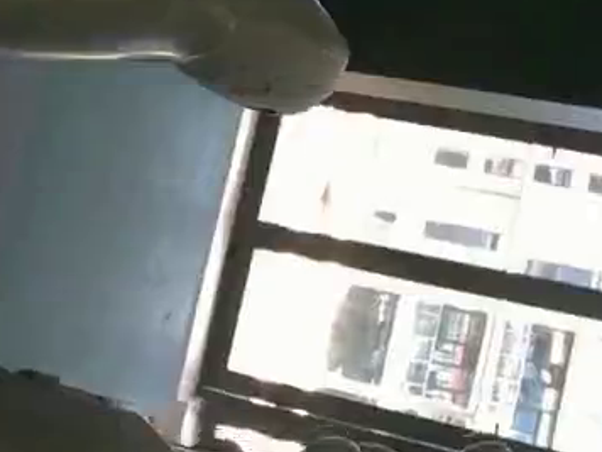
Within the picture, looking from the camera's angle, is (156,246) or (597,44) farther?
(156,246)

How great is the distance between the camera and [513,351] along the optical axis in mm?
2409

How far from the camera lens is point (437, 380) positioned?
2.441m

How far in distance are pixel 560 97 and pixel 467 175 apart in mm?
2292

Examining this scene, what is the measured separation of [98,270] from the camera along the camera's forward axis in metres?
0.584

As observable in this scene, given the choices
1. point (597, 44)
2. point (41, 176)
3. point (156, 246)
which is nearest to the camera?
point (597, 44)

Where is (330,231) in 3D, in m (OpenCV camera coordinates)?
(0.111, 0.020, 2.644)

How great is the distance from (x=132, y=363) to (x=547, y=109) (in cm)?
46.3

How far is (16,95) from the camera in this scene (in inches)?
17.38

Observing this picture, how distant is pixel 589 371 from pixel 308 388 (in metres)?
0.937

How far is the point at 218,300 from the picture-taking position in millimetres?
2592

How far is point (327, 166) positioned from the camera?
2694 mm

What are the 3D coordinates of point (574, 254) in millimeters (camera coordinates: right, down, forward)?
(927, 98, 2426)

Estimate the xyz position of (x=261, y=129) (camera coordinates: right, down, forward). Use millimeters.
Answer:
(-142, -354, 2740)

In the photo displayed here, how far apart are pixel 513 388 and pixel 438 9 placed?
2.234 m

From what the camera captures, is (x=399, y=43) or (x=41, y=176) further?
(x=41, y=176)

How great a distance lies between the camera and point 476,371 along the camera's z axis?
2.420 metres

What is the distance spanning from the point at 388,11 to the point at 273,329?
2298 mm

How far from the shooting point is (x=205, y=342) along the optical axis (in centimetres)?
251.3

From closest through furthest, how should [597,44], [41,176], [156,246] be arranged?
[597,44] → [41,176] → [156,246]

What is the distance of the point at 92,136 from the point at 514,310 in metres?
2.119

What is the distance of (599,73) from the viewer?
32.2 centimetres
